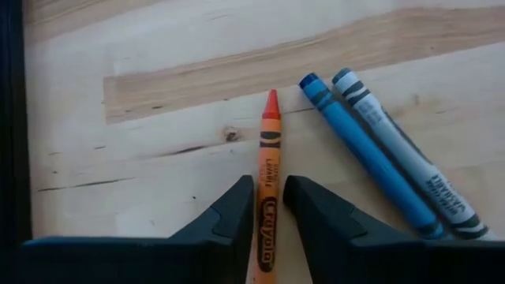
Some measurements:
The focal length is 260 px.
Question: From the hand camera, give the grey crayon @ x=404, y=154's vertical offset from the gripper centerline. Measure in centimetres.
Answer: 2.5 up

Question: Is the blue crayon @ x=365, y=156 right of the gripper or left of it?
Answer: right

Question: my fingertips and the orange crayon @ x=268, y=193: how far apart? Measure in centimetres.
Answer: 2.3

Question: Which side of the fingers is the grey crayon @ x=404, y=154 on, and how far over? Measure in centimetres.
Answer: 3.7 right

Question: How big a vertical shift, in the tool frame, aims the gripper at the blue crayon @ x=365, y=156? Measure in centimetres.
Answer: 2.4 up

